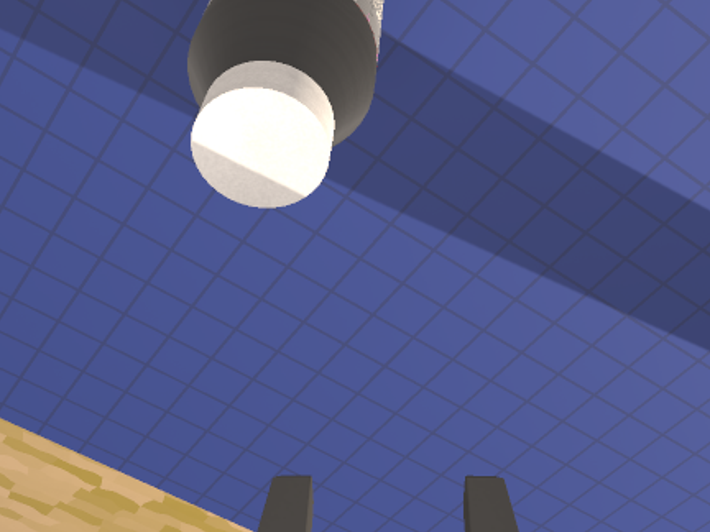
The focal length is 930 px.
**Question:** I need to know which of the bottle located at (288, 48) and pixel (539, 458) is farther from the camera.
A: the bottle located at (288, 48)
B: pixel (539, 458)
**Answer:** B

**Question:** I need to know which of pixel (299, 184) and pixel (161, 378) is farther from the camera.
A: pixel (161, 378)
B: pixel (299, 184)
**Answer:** A

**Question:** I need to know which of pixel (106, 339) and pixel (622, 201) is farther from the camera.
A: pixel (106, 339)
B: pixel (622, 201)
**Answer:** A

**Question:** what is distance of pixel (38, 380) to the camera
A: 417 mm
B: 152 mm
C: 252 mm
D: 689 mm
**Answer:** A

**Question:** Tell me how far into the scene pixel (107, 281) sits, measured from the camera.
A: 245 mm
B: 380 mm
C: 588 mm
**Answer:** B

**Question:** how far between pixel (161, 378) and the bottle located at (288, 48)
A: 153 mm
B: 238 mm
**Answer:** B

